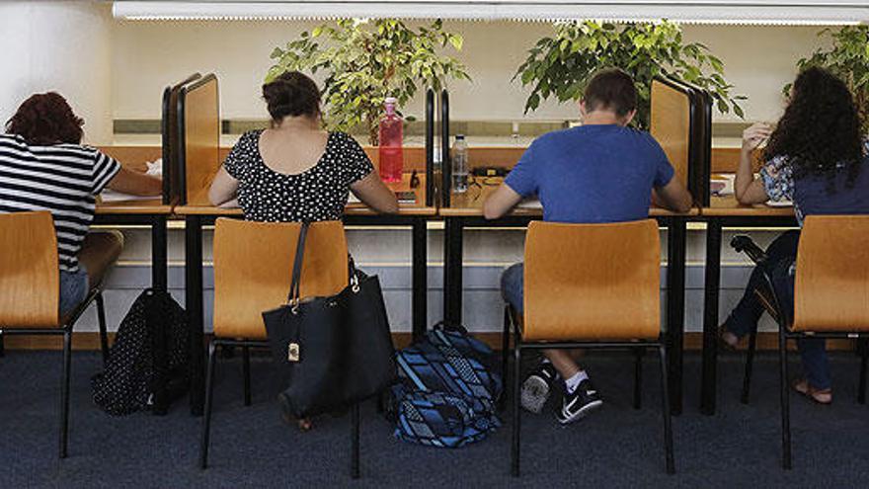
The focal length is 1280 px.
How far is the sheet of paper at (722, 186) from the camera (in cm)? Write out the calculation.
Endpoints: (710, 185), (734, 185)
Physical size ~ 7.4 cm
Apparent size = 734 - 710 = 24 px
Distance = focal length * physical size / apparent size = 1280 * 7.4 / 24 = 394.7 cm
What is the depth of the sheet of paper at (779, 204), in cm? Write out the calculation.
Endpoints: (765, 204), (792, 204)
Physical size ~ 7.6 cm
Apparent size = 792 - 765 = 27 px
Distance = focal length * physical size / apparent size = 1280 * 7.6 / 27 = 360.3 cm
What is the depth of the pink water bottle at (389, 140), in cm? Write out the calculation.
Endpoints: (391, 97), (390, 183)
Physical size ~ 28.6 cm
Apparent size = sqrt((391 - 390)**2 + (183 - 97)**2) = 86 px
Distance = focal length * physical size / apparent size = 1280 * 28.6 / 86 = 425.7 cm
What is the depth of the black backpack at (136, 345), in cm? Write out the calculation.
Endpoints: (169, 293), (109, 414)
Physical size ~ 38.8 cm
Apparent size = sqrt((169 - 109)**2 + (414 - 293)**2) = 135 px
Distance = focal length * physical size / apparent size = 1280 * 38.8 / 135 = 367.9 cm
